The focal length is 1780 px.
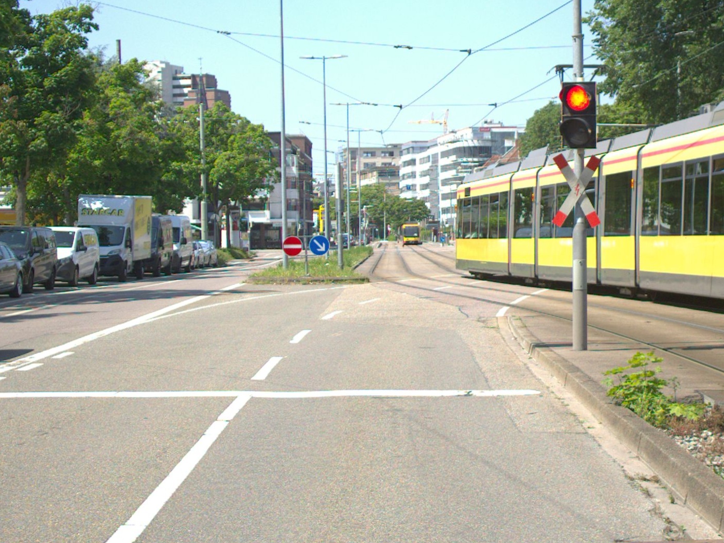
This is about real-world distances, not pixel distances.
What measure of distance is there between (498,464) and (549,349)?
9.06 m

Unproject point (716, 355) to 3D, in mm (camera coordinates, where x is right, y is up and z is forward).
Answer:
(3890, -917, 19408)

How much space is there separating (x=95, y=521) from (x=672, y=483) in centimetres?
364

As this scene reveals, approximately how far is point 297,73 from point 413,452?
142 ft

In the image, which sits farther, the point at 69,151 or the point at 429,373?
the point at 69,151

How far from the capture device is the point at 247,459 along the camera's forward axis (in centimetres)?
1207

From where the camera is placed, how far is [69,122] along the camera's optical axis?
60.5 m

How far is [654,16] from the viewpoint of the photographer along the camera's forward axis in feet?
211

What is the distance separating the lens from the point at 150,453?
12.2m

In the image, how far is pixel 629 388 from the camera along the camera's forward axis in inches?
613

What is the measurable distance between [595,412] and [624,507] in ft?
16.9

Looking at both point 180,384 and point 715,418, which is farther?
point 180,384

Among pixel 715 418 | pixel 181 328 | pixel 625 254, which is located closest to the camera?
pixel 715 418

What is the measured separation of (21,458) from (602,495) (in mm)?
4022

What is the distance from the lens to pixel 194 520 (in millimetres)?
9398

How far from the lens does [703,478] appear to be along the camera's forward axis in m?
10.1

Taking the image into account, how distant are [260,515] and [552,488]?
6.34 feet

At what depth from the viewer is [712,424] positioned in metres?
12.9

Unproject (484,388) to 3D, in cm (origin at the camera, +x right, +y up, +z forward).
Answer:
(119, -113, 1726)

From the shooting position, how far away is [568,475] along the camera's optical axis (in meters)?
11.2

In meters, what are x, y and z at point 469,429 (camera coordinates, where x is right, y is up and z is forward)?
(0.84, -1.22, 13.88)

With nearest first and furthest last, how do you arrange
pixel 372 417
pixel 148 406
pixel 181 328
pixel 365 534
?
pixel 365 534 < pixel 372 417 < pixel 148 406 < pixel 181 328

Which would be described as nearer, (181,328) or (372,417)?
(372,417)
